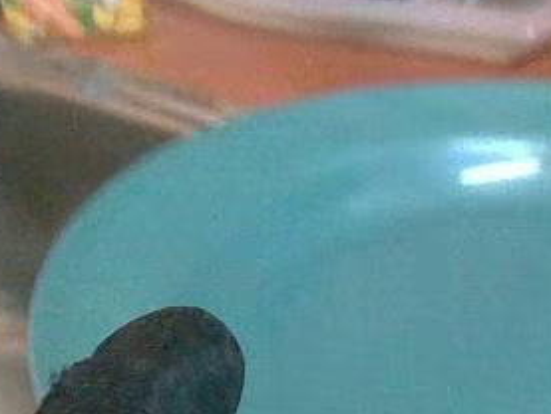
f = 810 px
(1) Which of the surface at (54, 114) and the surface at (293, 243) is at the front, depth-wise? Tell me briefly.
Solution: The surface at (293, 243) is closest.
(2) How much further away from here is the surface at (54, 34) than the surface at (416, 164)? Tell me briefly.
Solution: I'd say 207 mm.
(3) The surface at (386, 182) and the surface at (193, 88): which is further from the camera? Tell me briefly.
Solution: That would be the surface at (193, 88).
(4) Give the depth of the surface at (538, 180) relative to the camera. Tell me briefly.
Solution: Around 244 mm.
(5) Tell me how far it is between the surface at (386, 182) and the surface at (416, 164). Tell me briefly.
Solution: About 12 mm apart.
